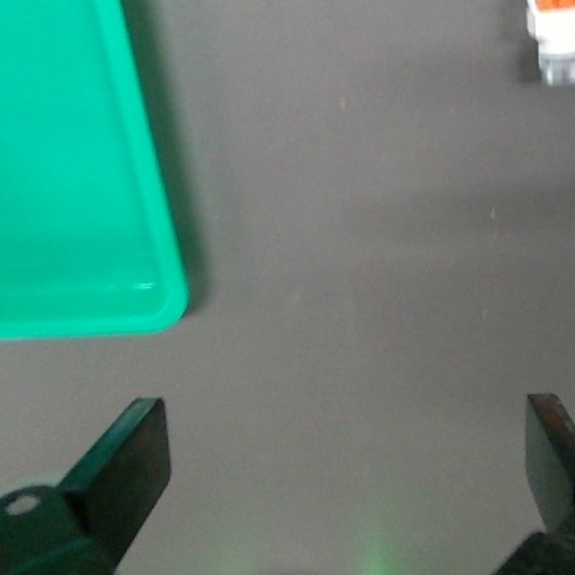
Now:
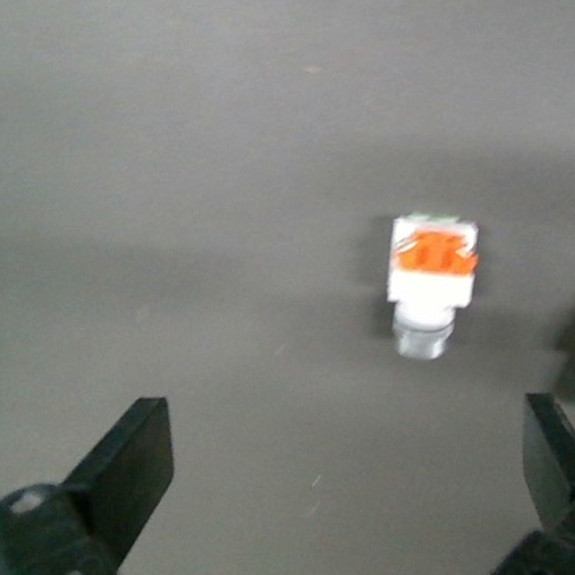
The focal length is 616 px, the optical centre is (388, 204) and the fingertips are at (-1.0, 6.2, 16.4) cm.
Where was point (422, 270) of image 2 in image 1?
[556, 9]
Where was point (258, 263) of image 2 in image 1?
[424, 41]
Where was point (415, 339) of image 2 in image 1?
[558, 69]
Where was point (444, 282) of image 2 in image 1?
out of view
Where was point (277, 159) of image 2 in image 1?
out of view
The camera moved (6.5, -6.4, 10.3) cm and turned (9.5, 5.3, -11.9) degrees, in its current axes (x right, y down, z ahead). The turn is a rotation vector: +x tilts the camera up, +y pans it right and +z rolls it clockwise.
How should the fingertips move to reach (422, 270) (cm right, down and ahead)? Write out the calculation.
Same point in image 1: (556, 9)
Lens distortion: small
With the camera's turn undone = (556, 9) rotated by (-9.5, -5.3, 11.9) degrees = (516, 150)
Shift in y = 150 - 270 = -120 px
Pixels from centre = 150 - 204 = -54 px
Depth = (focal length * move down - pixels from centre * move ahead) / shift = (616 * (-6.4) - (-54) * 10.3) / (-120) = (-3942.4 - (-556.2)) / (-120) = -3386.2 / (-120) = 28.2 cm
Right of the camera = (x - centre x) * depth / focal length = (422 - 388) * 28.2 / 616 = 1.6 cm
Down from the camera = (y - centre y) * depth / focal length = (270 - 204) * 28.2 / 616 = 3.0 cm
Offset = (right, down, depth) - fingertips = (1.6, 3.0, 28.2) - (-1.0, 6.2, 16.4) = (2.6, -3.2, 11.8) cm
Would the fingertips close on that exact spot? no
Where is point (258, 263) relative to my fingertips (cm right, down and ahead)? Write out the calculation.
Same point in image 1: (424, 41)
Lens distortion: small
With the camera's turn undone = (424, 41) rotated by (-9.5, -5.3, 11.9) degrees = (388, 151)
Shift in x = 388 - 258 = 130 px
Pixels from centre = 388 - 388 = 0 px
Depth = (focal length * move right - pixels from centre * move ahead) / shift = (616 * 6.5 - 0 * 10.3) / 130 = (4004 - 0) / 130 = 4004 / 130 = 30.8 cm
Right of the camera = (x - centre x) * depth / focal length = (258 - 388) * 30.8 / 616 = -6.5 cm
Down from the camera = (y - centre y) * depth / focal length = (263 - 204) * 30.8 / 616 = 3.0 cm
Offset = (right, down, depth) - fingertips = (-6.5, 3.0, 30.8) - (-1.0, 6.2, 16.4) = (-5.5, -3.2, 14.4) cm
Would the fingertips close on that exact spot? no
